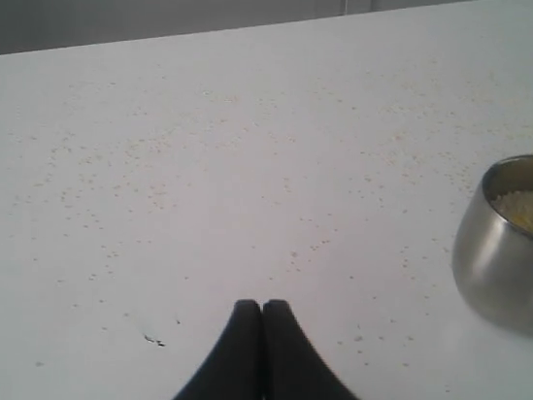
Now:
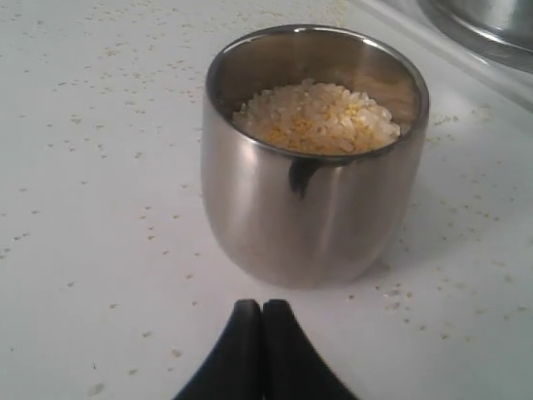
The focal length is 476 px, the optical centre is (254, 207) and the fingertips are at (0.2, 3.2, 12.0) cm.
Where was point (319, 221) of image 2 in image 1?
out of view
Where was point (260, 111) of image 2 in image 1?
[511, 204]
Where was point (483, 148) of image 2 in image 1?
out of view
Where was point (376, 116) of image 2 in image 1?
out of view
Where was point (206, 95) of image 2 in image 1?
[481, 187]
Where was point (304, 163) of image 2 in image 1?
out of view
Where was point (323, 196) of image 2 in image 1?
out of view
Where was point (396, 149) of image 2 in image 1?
out of view
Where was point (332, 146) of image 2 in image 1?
out of view
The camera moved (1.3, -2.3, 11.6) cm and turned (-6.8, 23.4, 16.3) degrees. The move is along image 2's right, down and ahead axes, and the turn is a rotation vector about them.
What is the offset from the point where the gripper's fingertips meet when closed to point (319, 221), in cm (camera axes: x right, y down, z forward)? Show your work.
Match in image 1: out of view, so can't triangulate
Estimated depth ≈ 14.8 cm
Right of the camera = (x − centre x) × depth ÷ focal length = (319 − 254) × 14.8 ÷ 476 = 2.0 cm
Down from the camera = (y − centre y) × depth ÷ focal length = (221 − 207) × 14.8 ÷ 476 = 0.4 cm
Offset = (right, down, depth) − fingertips = (2.0, 0.4, 14.8) − (0.2, 3.2, 12.0) = (1.8, -2.8, 2.8) cm
Would closing now pinch that exact spot? no
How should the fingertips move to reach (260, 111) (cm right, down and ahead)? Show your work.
Match in image 1: (511, 204)
Lens distortion: small, but the point shifts too little to triangulate reliably
Estimated depth ≈ 17.1 cm
Right of the camera = (x − centre x) × depth ÷ focal length = (260 − 254) × 17.1 ÷ 476 = 0.2 cm
Down from the camera = (y − centre y) × depth ÷ focal length = (111 − 207) × 17.1 ÷ 476 = -3.4 cm
Offset = (right, down, depth) − fingertips = (0.2, -3.4, 17.1) − (0.2, 3.2, 12.0) = (0.0, -6.6, 5.1) cm
Would closing now pinch that exact spot? no
